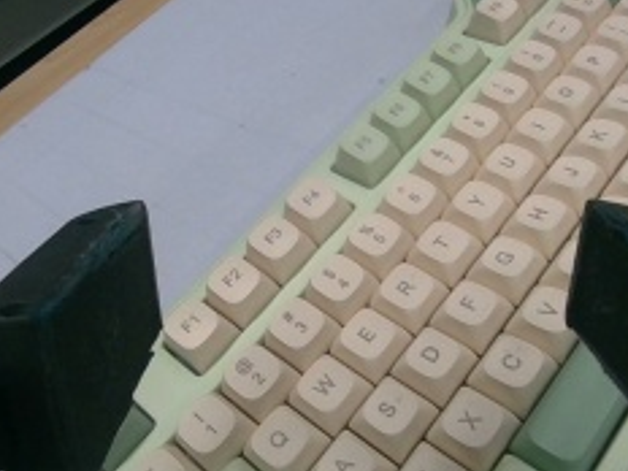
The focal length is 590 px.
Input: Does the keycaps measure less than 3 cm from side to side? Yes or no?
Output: Yes
